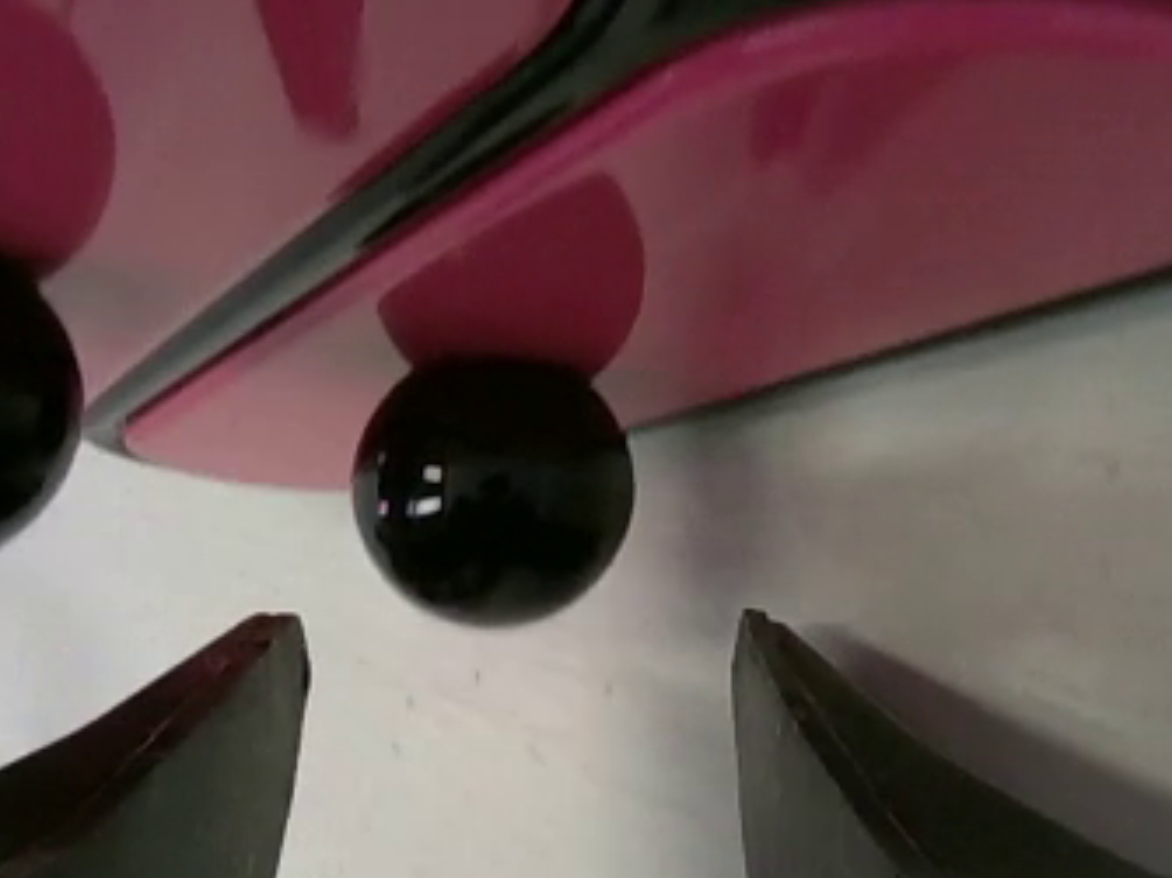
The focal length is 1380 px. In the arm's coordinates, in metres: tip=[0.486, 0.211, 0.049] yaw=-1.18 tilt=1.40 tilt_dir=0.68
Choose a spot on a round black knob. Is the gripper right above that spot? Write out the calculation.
Round black knob: pixel (491, 487)
Where the gripper would land: (516, 656)
Offset right in the image ≈ 0.013 m
Offset up in the image ≈ 0.013 m
Image right, in the arm's axes = (cos(yaw), sin(yaw)) = (cos(-1.18), sin(-1.18)) = (0.381, -0.925)
Image up, in the arm's axes = (-sin(yaw), cos(yaw)) = (0.925, 0.381)
Move = offset right * image right + offset up * image up = 0.013 * (0.381, -0.925) + 0.013 * (0.925, 0.381) = (0.017, -0.007) m
Goal = tip + move = (0.486, 0.211) + (0.017, -0.007) = (0.503, 0.204) m
Distance to move = sqrt(0.017^2 + (-0.007)^2) = 0.018 m
Lined up (within 0.02 m)? 0.018 < 0.02, so yes
